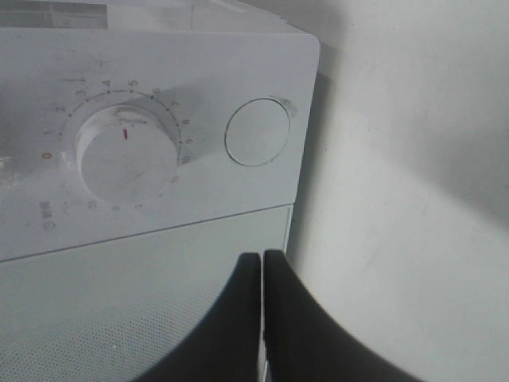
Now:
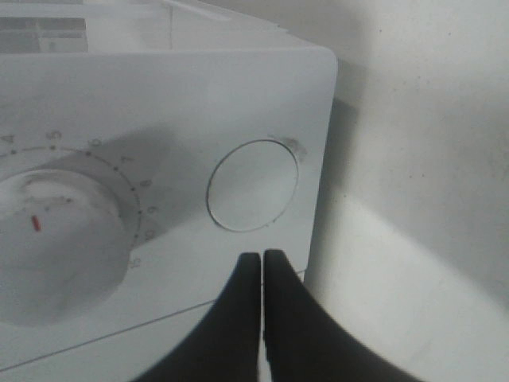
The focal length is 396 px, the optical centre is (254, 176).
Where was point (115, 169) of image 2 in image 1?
[168, 109]
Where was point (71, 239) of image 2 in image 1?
[143, 148]
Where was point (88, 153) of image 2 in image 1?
[152, 97]
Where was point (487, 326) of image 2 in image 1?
[408, 224]
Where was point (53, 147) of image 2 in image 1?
[132, 91]
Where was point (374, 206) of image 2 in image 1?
[345, 153]
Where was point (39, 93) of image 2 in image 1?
[127, 55]
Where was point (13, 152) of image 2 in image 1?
[108, 92]
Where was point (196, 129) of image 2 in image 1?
[221, 86]
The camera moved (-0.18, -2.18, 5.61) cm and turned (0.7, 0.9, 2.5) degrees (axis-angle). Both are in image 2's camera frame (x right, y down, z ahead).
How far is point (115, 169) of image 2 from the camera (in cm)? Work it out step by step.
Same point in image 1: (168, 109)
Lens distortion: small
Corrected for the turn = (168, 109) rotated by (-0.7, -0.9, -2.5) degrees = (159, 118)
Parallax in y = 118 - 169 = -51 px
Pixels from centre = 118 - 176 = -58 px
Depth = (focal length * move down - pixels from centre * move ahead) / parallax = (396 * (-2.18) - (-58) * 5.61) / (-51) = (-863.28 - (-325.38)) / (-51) = -537.9 / (-51) = 10.5 cm
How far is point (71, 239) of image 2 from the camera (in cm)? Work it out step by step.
Same point in image 1: (143, 148)
Lens distortion: small
Corrected for the turn = (143, 148) rotated by (-0.7, -0.9, -2.5) degrees = (135, 158)
Parallax in y = 158 - 239 = -81 px
Pixels from centre = 158 - 176 = -18 px
Depth = (focal length * move down - pixels from centre * move ahead) / parallax = (396 * (-2.18) - (-18) * 5.61) / (-81) = (-863.28 - (-100.98)) / (-81) = -762.3 / (-81) = 9.4 cm
